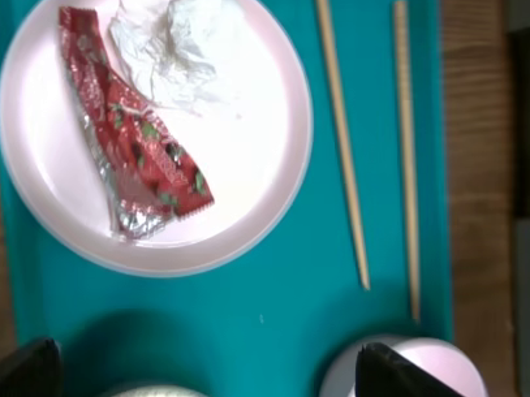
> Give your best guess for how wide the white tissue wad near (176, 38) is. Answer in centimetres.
Maybe 7.2 centimetres.
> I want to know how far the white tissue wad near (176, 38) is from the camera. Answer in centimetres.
Looks like 23.4 centimetres.
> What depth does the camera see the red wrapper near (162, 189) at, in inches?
It's about 10.0 inches away.
